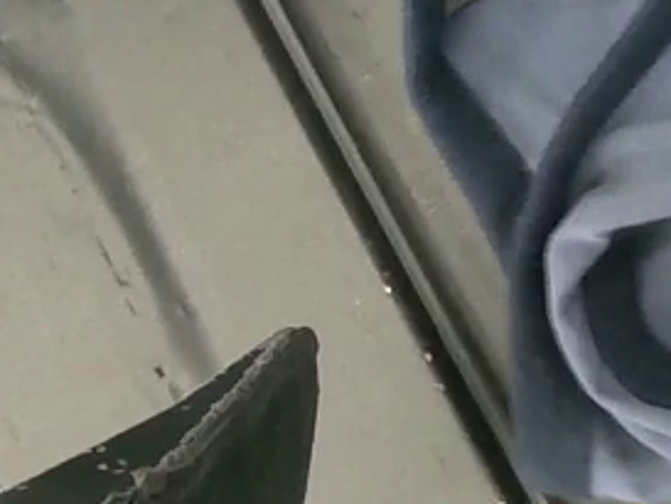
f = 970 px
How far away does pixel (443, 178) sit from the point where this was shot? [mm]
About 213 millimetres

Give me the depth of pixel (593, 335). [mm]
About 187 millimetres

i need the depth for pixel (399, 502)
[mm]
About 217 millimetres

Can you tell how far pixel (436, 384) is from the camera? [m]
About 0.213 metres

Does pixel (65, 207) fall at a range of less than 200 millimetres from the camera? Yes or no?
No

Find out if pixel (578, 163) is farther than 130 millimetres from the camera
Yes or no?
Yes

